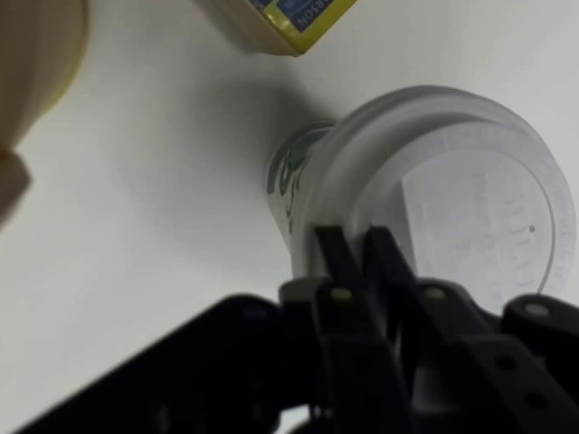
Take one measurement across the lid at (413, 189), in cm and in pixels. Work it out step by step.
Physical size: about 7.6 cm
Edge pixels: (311, 170), (573, 219)
Size in the image = sqrt((573 - 311)^2 + (219 - 170)^2) = 267 px
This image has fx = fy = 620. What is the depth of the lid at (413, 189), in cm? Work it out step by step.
Distance = focal length * physical size / size in the image = 620 * 7.6 / 267 = 17.6 cm
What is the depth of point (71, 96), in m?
0.278
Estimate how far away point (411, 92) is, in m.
0.176
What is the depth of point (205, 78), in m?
0.287
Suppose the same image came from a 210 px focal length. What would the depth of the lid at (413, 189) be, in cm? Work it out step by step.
Distance = focal length * physical size / size in the image = 210 * 7.6 / 267 = 6.0 cm
